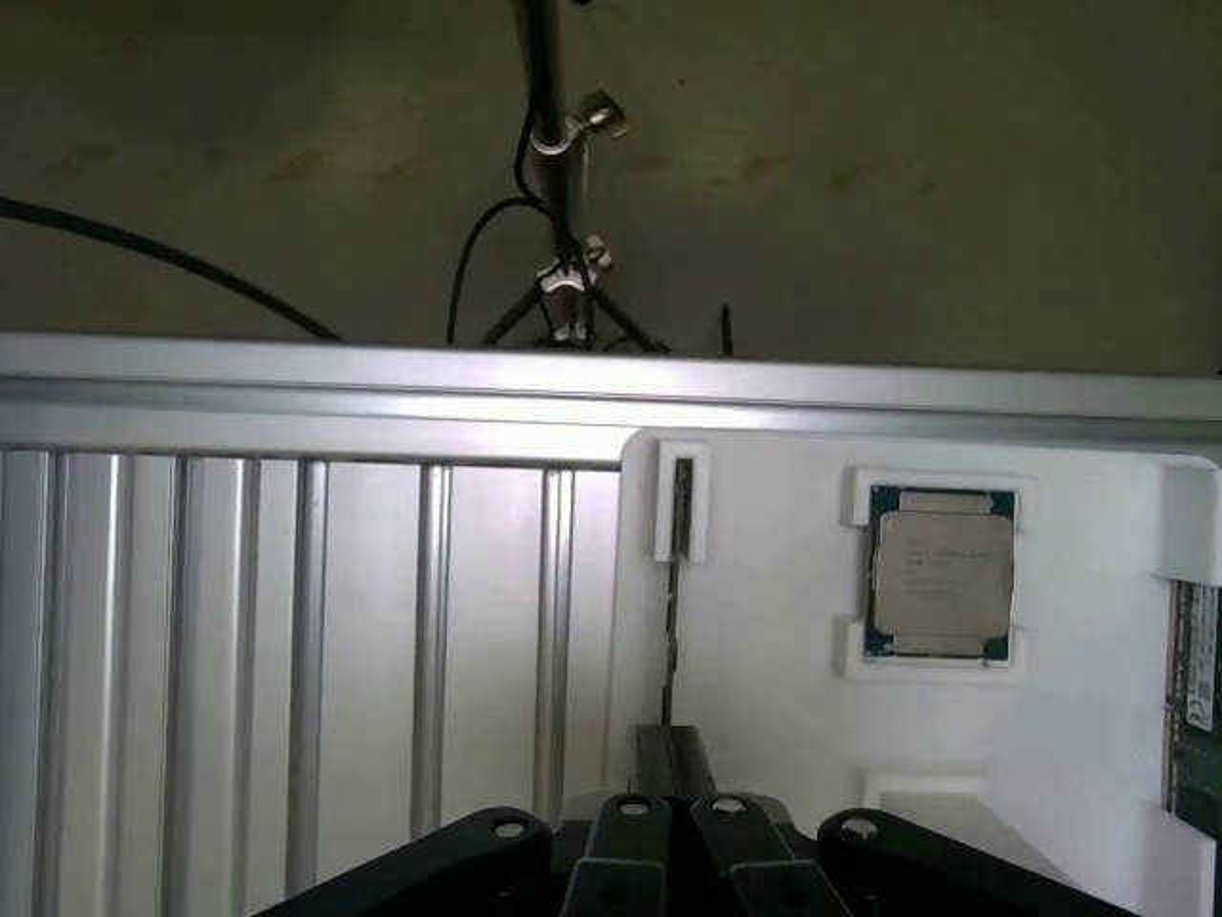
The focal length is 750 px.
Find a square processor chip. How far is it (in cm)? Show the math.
Position in the image: (944, 543)
Opposite edges: (936, 656), (944, 491)
Span in pixels = sqrt((944 - 936)**2 + (656 - 491)**2) = 165 px
Real span ~ 5.0 cm
Distance = focal length * real span / span in pixels = 750 * 5.0 / 165 = 22.7 cm
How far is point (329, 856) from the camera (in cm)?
23.8
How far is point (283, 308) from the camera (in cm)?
43.2
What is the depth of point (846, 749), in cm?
23.5
